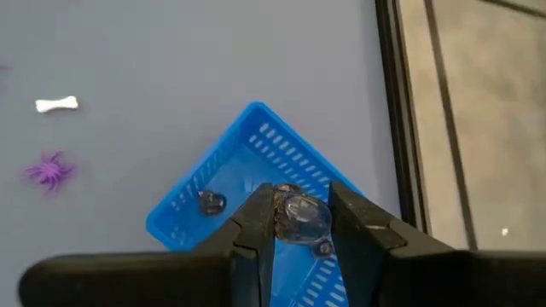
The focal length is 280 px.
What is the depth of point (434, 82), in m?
1.59
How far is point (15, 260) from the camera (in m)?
0.18
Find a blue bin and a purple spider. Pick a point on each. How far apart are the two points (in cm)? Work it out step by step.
Blue bin: pixel (260, 153), depth ≈ 24.5 cm
Purple spider: pixel (48, 173), depth ≈ 19.3 cm
Offset in the image plane ≈ 14.8 cm
Depth offset = 24.5 - 19.3 = 5.2 cm
Distance = √(offset in the image plane² + depth offset²) = √(14.8² + 5.2²) = 15.7 cm
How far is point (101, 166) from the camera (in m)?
0.21
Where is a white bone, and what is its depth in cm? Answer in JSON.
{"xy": [66, 102], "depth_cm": 20.4}
